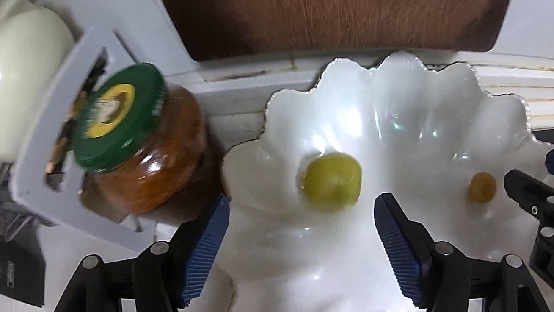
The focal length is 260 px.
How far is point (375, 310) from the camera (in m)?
0.160
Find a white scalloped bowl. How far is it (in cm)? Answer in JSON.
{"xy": [319, 301], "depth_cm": 16.8}
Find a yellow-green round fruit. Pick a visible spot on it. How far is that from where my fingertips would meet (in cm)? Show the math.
Where the fingertips would meet: at (300, 197), depth: about 13.1 cm
Yellow-green round fruit: at (331, 181), depth: about 18.8 cm
Forward = object depth - fingertip depth = 18.8 - 13.1 = 5.7 cm
Right of the fingertips: about 2.2 cm
Down from the fingertips: about 0.3 cm
Distance = sqrt(forward^2 + right^2 + down^2) = sqrt(5.7^2 + 2.2^2 + 0.3^2) = 6.1 cm
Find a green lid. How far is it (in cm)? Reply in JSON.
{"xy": [119, 115], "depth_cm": 12.6}
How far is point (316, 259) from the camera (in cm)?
19.2
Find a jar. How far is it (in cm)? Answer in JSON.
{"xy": [140, 129], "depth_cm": 12.3}
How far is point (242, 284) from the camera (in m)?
0.149
